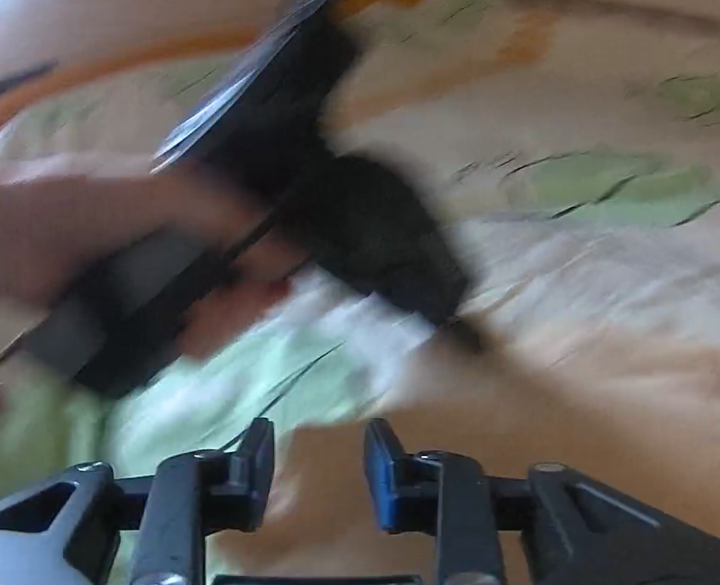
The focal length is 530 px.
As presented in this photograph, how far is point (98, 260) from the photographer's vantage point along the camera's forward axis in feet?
0.551

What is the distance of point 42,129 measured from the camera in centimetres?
60.4

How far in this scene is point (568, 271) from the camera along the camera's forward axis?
1.228 feet

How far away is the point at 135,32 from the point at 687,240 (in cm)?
103.6

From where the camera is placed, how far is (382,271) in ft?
0.665

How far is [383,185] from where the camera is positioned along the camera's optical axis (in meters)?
0.190

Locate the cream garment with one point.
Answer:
(524,447)

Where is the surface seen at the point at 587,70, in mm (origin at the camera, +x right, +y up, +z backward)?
(482, 465, -970)

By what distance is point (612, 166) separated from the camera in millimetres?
573

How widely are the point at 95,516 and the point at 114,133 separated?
0.703 meters

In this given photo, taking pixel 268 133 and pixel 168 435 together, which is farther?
pixel 168 435

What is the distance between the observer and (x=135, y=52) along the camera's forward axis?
0.934 m

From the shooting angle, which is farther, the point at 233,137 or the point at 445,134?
the point at 445,134

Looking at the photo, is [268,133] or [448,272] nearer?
[268,133]

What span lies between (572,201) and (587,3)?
0.893m

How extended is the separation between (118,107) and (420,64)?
58.6 cm

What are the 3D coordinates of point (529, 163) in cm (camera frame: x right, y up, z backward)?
(20.1, 15.2, -59.2)

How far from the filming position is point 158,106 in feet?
2.363
